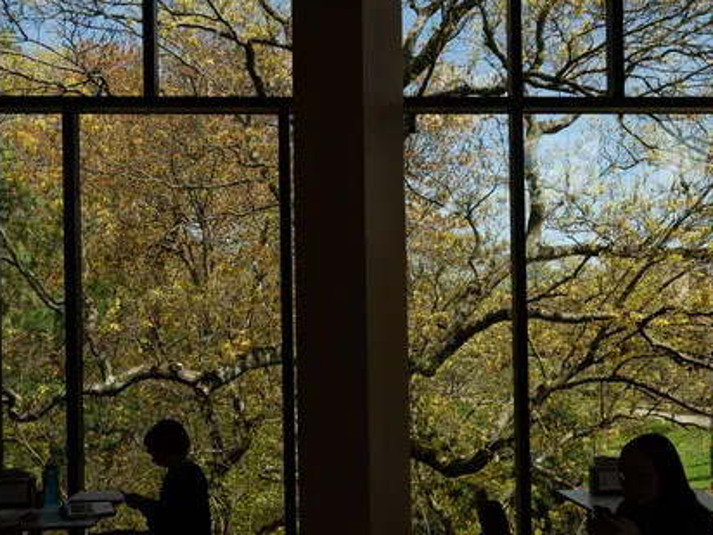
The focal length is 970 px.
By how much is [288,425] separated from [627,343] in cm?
226

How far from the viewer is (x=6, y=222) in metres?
5.97

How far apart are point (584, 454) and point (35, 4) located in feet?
14.5

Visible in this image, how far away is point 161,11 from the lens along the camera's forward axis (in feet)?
19.9

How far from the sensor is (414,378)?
6.47 m

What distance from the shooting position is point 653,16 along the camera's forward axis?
614 centimetres

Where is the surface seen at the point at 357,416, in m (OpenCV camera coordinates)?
(0.00, 0.71, 4.59)

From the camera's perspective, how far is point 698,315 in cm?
620

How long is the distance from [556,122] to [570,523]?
2.57m

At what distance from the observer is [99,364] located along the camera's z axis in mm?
5972

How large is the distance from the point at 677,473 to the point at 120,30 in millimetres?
4336

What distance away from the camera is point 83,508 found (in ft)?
16.7

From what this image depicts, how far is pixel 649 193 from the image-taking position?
249 inches

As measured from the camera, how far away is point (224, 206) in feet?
20.3

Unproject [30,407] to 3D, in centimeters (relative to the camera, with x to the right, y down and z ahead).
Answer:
(-197, 85, 589)

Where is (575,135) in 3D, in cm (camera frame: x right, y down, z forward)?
(140, -84, 623)

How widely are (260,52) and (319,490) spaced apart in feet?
9.29

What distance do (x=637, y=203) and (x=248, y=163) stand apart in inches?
99.9
